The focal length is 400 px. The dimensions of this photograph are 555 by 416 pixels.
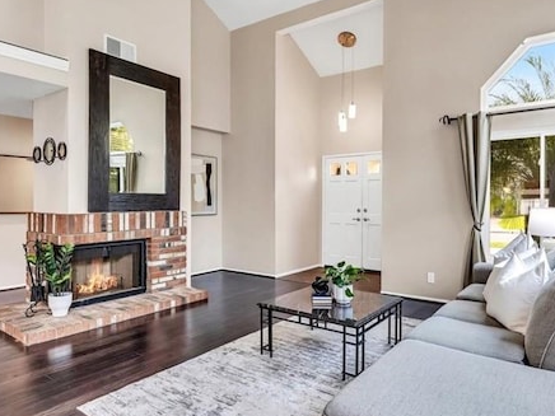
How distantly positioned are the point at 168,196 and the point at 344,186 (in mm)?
3401

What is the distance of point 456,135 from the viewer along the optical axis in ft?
15.4

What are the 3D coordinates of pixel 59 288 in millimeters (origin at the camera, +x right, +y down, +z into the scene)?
(-2211, 810, 4172)

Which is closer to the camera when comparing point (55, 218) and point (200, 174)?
point (55, 218)

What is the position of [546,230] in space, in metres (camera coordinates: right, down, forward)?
(2.37, 0.20, 3.47)

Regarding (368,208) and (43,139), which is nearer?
(43,139)

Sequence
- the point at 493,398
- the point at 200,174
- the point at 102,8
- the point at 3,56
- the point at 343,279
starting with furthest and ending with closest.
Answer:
the point at 200,174, the point at 102,8, the point at 3,56, the point at 343,279, the point at 493,398

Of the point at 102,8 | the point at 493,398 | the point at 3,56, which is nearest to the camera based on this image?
the point at 493,398

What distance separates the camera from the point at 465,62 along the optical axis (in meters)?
4.63

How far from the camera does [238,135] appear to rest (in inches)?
272

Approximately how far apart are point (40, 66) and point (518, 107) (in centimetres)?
497

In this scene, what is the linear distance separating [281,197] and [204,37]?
2.89m

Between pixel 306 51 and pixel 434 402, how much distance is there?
257 inches

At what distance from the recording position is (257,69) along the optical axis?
21.7 feet

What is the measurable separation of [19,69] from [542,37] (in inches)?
208

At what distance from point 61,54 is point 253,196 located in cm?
347

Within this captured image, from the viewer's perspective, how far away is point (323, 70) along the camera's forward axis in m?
7.30

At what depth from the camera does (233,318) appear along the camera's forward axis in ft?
14.3

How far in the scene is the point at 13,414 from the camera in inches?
97.4

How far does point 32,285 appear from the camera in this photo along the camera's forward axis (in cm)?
445

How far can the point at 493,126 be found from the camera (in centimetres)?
452

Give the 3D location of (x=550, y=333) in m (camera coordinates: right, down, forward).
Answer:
(1.29, 0.59, 1.87)

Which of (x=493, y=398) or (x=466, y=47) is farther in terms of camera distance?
(x=466, y=47)
